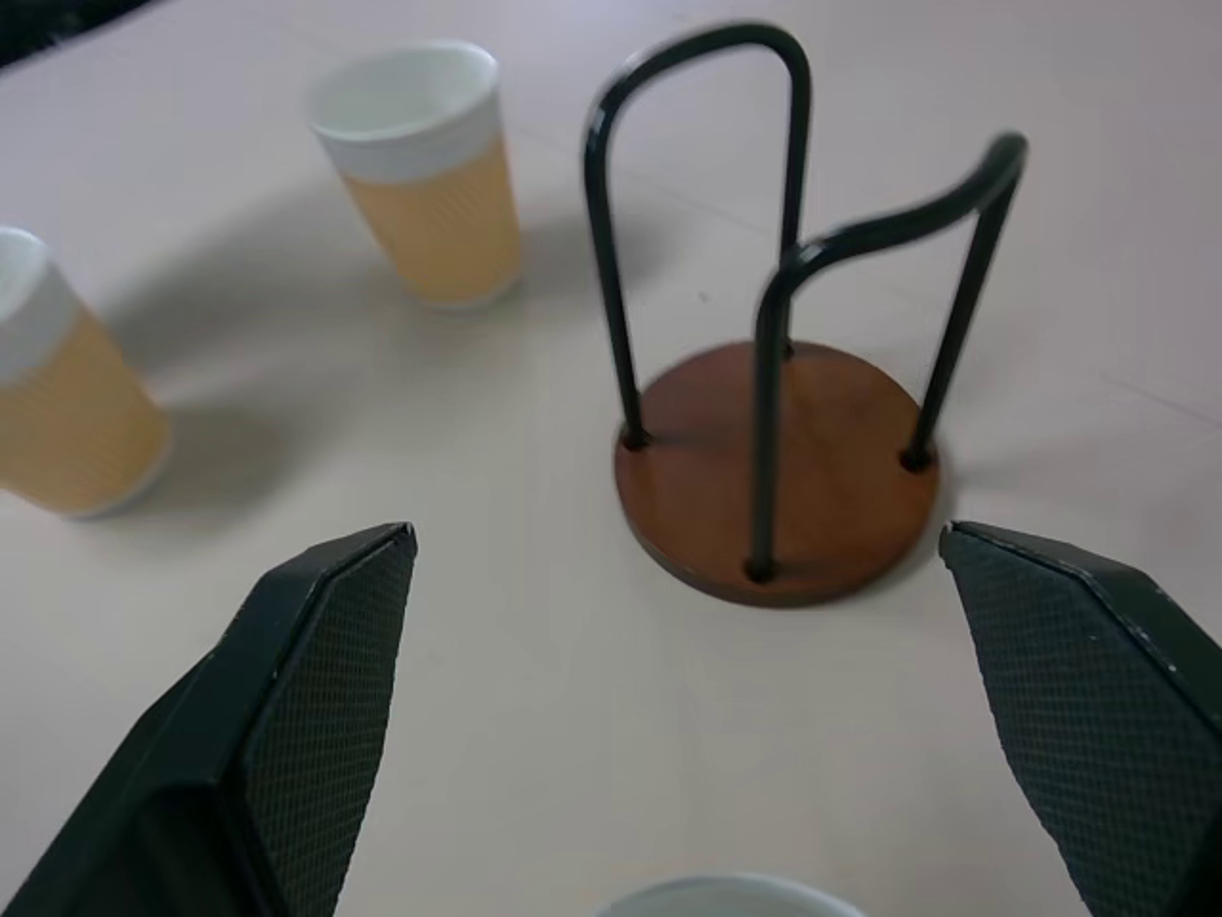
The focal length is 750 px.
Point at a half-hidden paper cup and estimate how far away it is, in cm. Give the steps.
Pixel: (461, 224)
Edges: (397, 50), (431, 302)
Apparent size = √((431 - 397)² + (302 - 50)²) = 254 px
Physical size ≈ 9.8 cm
Depth = focal length × physical size / apparent size = 750 × 9.8 / 254 = 28.9 cm
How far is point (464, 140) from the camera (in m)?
0.265
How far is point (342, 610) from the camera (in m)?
0.075
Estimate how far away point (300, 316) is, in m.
0.335
